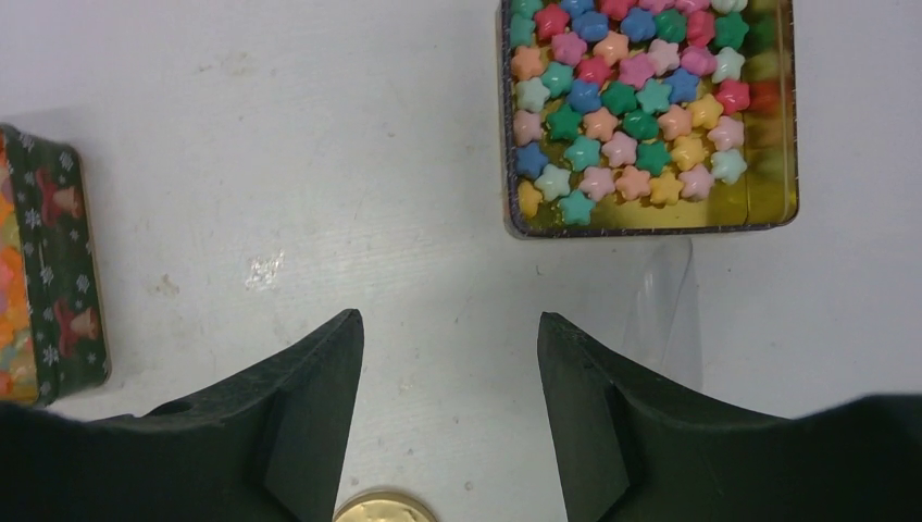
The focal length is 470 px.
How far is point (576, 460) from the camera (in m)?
0.10
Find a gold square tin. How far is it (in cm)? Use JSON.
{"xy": [757, 203], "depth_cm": 31.2}
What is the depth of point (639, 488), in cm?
6.8
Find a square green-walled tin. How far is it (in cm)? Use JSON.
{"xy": [55, 356], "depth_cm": 27.6}
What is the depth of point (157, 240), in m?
0.32
